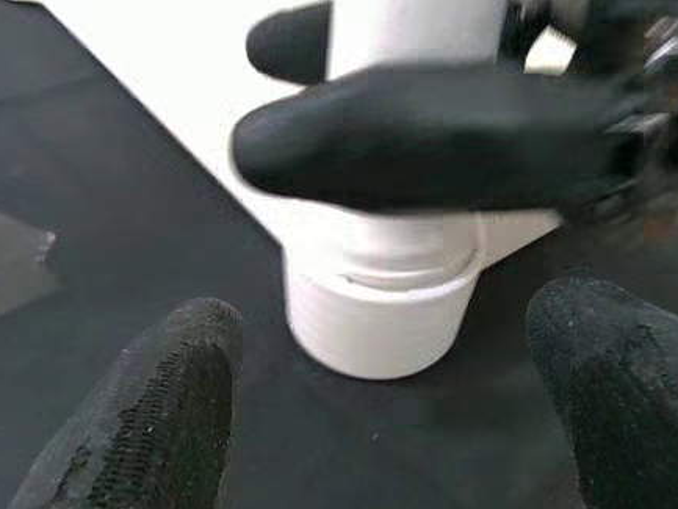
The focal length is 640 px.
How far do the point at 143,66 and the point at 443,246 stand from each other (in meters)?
0.211

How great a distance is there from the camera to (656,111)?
0.102 m

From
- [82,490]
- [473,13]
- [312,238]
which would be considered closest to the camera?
[82,490]

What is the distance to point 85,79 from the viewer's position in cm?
31.8

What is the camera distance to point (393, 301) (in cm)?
16.4

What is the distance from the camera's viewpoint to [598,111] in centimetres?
9.8

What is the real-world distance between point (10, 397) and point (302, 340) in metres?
0.087

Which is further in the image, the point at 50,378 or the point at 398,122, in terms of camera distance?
the point at 50,378

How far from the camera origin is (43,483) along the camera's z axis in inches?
2.46

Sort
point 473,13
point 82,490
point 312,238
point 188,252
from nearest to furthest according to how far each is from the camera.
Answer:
point 82,490 < point 473,13 < point 312,238 < point 188,252

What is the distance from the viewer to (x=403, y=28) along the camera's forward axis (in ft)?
0.403

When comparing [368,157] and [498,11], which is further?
[498,11]

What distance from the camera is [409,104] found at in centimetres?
9.7

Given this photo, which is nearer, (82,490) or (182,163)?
(82,490)

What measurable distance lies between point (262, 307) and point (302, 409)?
42 millimetres

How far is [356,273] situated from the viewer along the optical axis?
6.38 inches

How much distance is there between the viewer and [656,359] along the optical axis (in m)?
0.069

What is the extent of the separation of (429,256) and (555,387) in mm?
70

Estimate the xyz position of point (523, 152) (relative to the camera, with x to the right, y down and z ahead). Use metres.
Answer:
(0.029, -0.016, 0.099)

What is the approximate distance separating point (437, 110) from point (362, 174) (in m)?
0.015

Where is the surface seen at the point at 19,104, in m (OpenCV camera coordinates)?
(-0.151, -0.071, 0.300)

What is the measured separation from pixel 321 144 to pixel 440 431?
113 mm

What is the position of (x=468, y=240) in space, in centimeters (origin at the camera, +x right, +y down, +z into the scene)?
(3.4, -0.4, 16.8)
